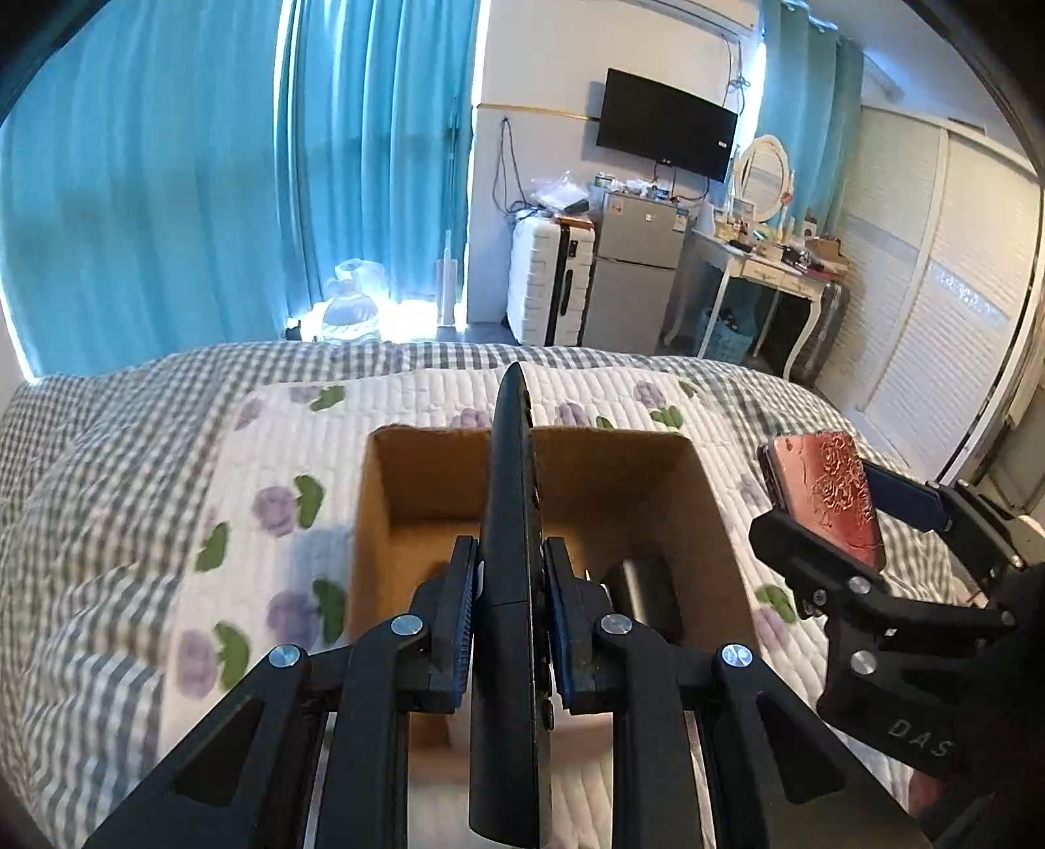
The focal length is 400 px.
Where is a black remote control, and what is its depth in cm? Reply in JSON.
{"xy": [510, 523], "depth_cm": 11.2}
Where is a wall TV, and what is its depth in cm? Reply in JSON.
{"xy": [667, 131], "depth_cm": 136.6}
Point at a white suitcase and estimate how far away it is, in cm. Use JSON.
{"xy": [549, 281], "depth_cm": 156.8}
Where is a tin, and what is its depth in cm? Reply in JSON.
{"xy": [830, 497], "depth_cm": 10.9}
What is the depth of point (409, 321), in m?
2.036
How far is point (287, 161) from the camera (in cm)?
132.9
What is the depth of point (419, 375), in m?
0.418
